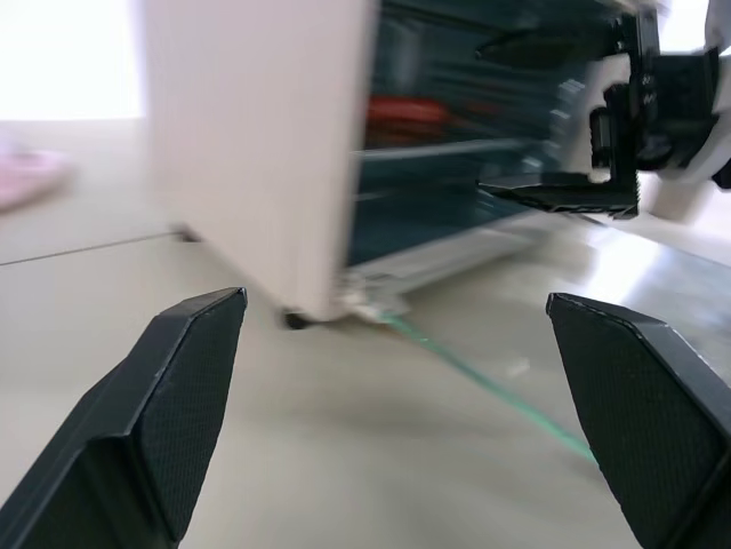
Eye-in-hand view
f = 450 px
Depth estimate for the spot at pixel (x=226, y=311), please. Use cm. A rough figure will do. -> 9 cm.
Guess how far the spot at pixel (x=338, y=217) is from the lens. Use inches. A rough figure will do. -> About 8 in.
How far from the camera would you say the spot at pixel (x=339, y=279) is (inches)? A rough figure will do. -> I'd estimate 8 in.
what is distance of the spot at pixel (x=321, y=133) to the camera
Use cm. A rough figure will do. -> It's roughly 18 cm from the lens.
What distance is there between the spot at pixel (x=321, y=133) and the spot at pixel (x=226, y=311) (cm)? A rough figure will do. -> Estimated: 11 cm.
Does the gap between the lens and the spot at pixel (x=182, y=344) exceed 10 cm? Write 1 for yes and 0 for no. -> 0
